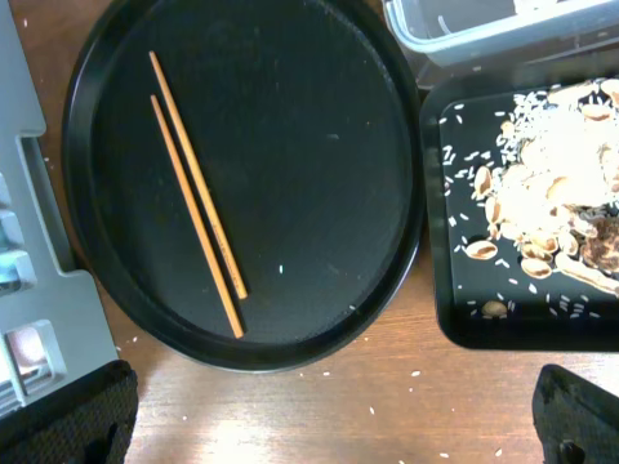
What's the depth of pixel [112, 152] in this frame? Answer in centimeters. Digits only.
43.2
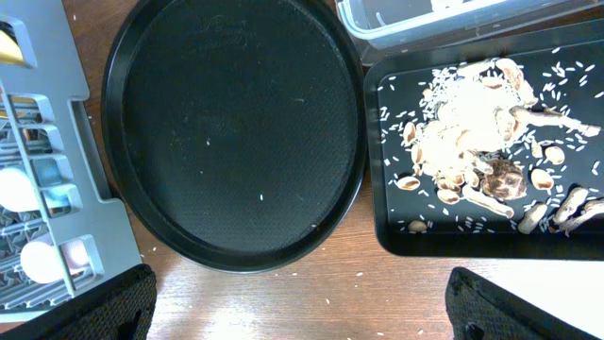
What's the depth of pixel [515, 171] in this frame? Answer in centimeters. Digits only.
28.1
